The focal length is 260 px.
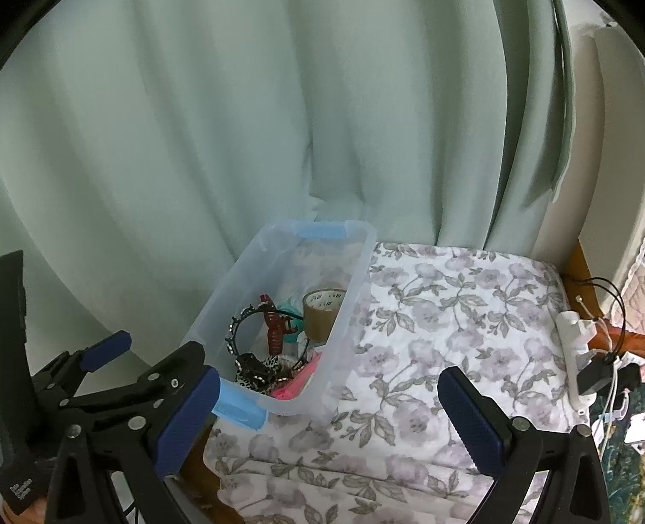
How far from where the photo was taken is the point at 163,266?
1.263 ft

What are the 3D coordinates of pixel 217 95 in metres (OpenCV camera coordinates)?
(-0.171, -0.280, 0.349)

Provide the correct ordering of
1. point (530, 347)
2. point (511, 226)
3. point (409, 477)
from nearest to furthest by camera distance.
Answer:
point (409, 477) → point (530, 347) → point (511, 226)

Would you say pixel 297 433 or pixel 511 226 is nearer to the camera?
pixel 297 433

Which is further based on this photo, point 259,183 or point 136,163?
point 259,183

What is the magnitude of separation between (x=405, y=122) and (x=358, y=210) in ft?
0.669

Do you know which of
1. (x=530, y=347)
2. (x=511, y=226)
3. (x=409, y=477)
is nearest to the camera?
(x=409, y=477)

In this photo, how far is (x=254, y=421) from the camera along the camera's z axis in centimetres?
23.1

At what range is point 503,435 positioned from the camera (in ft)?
0.173

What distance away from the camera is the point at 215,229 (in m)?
0.476

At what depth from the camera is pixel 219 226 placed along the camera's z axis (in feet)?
1.582

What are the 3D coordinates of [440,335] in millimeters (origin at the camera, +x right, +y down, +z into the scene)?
(191, 116, 387)

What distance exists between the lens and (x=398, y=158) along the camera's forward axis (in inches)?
16.51

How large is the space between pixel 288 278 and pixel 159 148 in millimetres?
344

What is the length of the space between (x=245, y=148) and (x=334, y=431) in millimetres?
469

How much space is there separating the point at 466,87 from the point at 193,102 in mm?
421

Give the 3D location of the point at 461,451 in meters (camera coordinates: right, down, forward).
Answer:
(0.183, 0.241, 0.242)

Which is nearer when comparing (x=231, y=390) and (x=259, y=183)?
(x=231, y=390)

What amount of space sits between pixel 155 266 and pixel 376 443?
428mm

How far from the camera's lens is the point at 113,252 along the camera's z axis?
11.90 inches

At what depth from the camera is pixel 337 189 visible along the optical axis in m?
0.505

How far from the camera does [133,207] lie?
0.325m

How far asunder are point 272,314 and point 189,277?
168 millimetres
